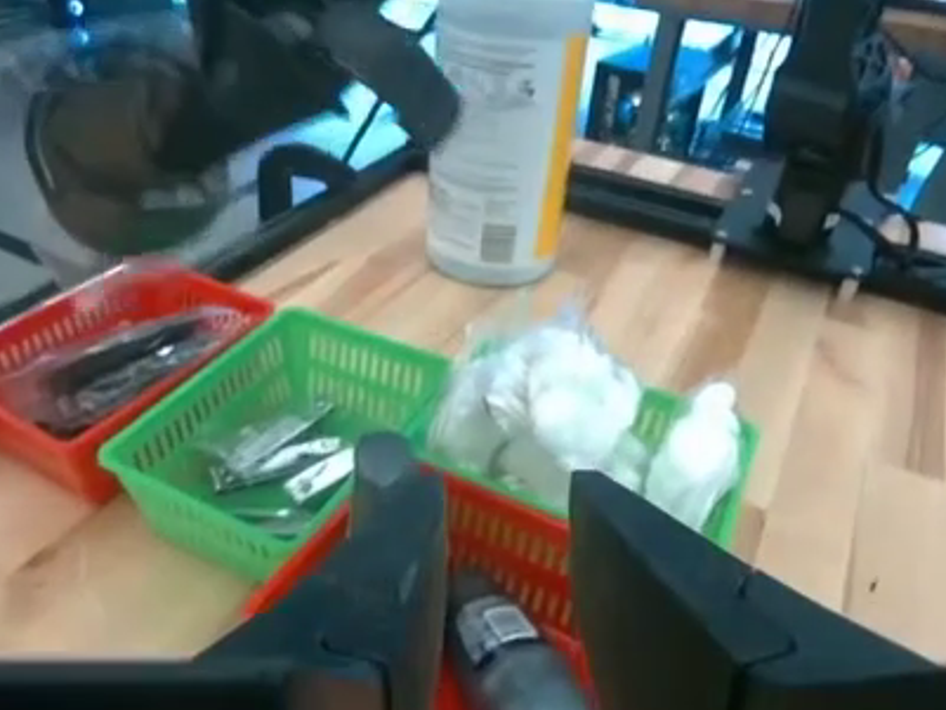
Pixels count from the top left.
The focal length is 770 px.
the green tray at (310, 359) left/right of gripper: left
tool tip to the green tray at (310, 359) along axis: 33.4 centimetres
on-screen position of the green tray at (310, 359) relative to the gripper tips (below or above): above
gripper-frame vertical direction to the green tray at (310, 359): down
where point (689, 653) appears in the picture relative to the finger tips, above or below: below
